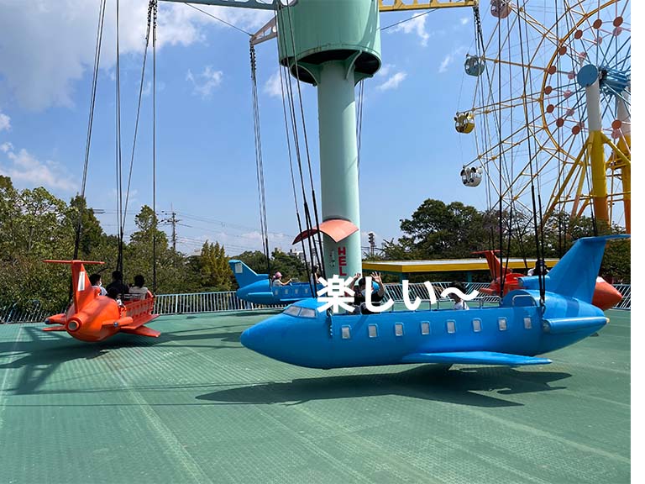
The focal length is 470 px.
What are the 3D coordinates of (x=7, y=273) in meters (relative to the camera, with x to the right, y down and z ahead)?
(-15.37, 1.54, 22.65)

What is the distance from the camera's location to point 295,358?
8809mm

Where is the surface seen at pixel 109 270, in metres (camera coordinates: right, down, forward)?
(-13.71, 1.87, 30.11)

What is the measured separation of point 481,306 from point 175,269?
34044 mm

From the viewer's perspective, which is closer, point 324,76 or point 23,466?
point 23,466

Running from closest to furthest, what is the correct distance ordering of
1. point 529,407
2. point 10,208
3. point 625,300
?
1. point 529,407
2. point 625,300
3. point 10,208

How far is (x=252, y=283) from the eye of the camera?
876 inches

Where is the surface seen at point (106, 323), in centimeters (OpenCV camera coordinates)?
(-570, 213, 1232)

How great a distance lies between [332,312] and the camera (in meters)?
8.95

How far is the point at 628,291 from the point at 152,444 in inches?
828

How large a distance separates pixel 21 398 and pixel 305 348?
518cm

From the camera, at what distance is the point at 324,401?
315 inches

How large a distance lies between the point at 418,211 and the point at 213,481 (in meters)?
50.3

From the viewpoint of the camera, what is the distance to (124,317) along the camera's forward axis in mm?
13281

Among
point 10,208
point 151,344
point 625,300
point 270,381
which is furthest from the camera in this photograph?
point 10,208

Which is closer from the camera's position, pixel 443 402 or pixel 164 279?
pixel 443 402

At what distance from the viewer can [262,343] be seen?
8892 millimetres

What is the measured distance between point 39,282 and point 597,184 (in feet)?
105

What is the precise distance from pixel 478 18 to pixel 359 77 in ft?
15.8

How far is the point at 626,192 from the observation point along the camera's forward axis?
31.2 m

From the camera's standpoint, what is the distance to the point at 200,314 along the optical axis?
2221 centimetres

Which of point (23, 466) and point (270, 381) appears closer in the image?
point (23, 466)

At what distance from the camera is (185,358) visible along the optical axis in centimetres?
1188
